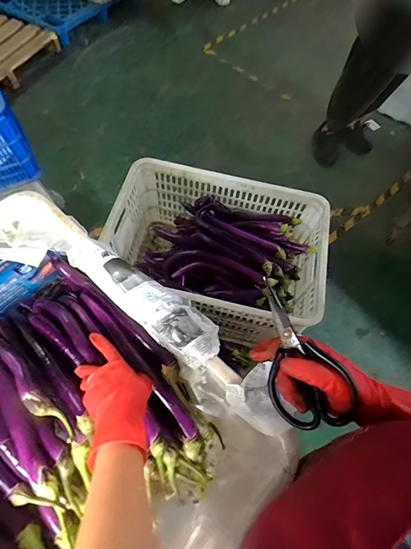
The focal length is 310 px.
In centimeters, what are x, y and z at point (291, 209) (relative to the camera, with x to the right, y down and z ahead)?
(27.5, -20.7, 100.4)

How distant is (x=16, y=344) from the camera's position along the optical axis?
544 millimetres

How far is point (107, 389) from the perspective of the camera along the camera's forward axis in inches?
16.96

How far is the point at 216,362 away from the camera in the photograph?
1.412 feet

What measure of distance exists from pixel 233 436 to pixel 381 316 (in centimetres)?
106.8

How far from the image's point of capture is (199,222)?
3.130 feet

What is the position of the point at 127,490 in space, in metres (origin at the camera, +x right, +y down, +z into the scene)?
(-0.079, 0.218, 0.317)

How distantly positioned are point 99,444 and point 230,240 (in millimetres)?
652

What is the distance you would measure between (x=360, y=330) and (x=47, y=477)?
1.273 meters

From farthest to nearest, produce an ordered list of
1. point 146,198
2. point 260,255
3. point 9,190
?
1. point 9,190
2. point 146,198
3. point 260,255

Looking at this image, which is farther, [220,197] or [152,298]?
[220,197]

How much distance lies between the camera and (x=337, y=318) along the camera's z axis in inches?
53.75

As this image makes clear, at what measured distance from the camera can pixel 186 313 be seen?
18.79 inches

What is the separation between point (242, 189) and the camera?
99.6 cm

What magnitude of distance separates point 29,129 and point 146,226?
1605mm

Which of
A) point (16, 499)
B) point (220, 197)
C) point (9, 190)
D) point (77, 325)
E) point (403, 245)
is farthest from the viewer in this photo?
point (403, 245)

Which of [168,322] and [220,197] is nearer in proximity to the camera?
[168,322]

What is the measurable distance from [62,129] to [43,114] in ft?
0.473

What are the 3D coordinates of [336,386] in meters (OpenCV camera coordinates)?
(0.143, 0.123, 0.343)

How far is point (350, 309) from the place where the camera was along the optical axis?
54.00 inches

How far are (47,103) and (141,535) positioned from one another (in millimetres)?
2554

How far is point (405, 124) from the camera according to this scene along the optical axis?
69.36 inches

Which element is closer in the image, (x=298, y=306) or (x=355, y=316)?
(x=298, y=306)
